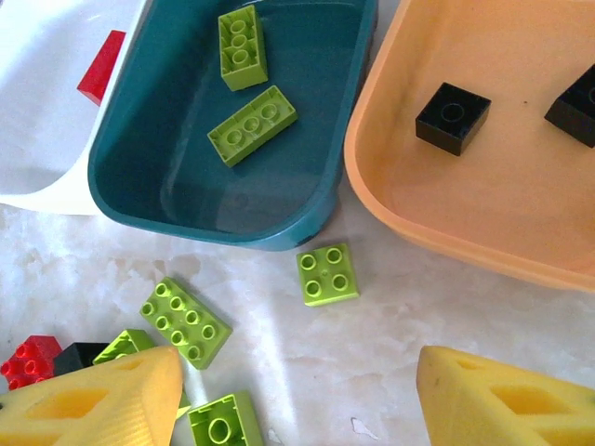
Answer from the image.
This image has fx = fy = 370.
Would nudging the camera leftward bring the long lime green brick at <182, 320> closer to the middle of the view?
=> Yes
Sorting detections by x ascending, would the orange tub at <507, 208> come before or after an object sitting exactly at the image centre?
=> After
